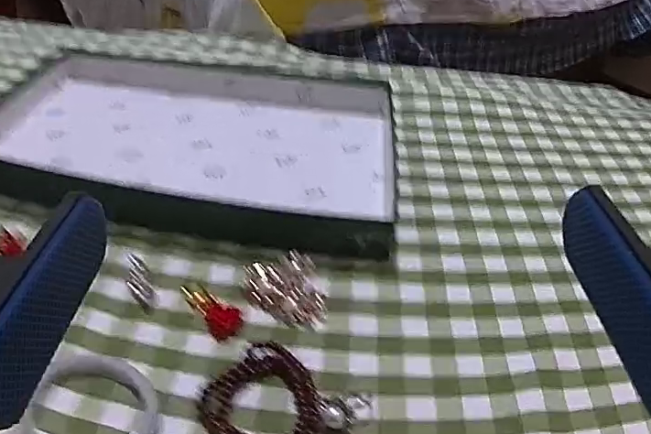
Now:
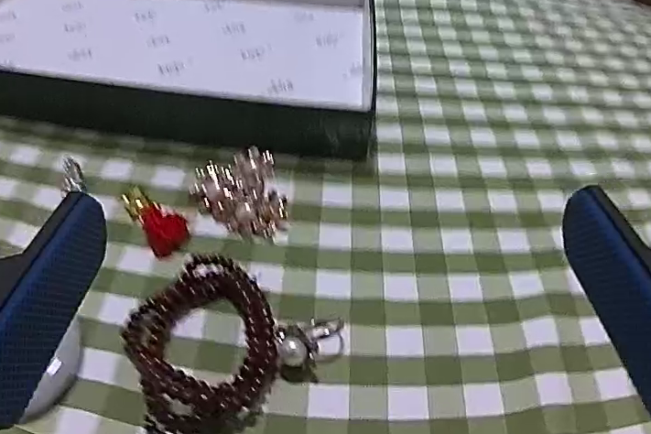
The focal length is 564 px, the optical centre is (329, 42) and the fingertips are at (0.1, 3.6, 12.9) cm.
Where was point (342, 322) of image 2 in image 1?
[371, 393]
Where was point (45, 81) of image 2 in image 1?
[104, 186]
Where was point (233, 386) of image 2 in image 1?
out of view
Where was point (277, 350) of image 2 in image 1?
[321, 415]
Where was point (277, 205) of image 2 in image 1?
[316, 299]
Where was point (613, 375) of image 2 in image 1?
[590, 433]
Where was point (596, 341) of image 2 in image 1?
[577, 407]
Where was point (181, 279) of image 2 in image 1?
[242, 361]
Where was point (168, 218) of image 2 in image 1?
[226, 310]
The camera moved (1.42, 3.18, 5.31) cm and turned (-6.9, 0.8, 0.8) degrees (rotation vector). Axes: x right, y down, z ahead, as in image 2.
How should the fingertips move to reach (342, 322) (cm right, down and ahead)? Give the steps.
In image 1: (371, 393)
Lens distortion: too large to triangulate
Depth by eye ≈ 20.2 cm
Right of the camera ≈ 0.5 cm
Down from the camera ≈ 11.0 cm
Offset = (right, down, depth) - fingertips = (0.5, 11.0, 20.2) - (0.1, 3.6, 12.9) = (0.4, 7.4, 7.3) cm
Between the fingers? no
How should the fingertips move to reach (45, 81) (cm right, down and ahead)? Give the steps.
In image 1: (104, 186)
Lens distortion: too large to triangulate
Depth by eye ≈ 28.2 cm
Right of the camera ≈ -15.7 cm
Down from the camera ≈ 2.2 cm
Offset = (right, down, depth) - fingertips = (-15.7, 2.2, 28.2) - (0.1, 3.6, 12.9) = (-15.8, -1.4, 15.3) cm
Between the fingers? no
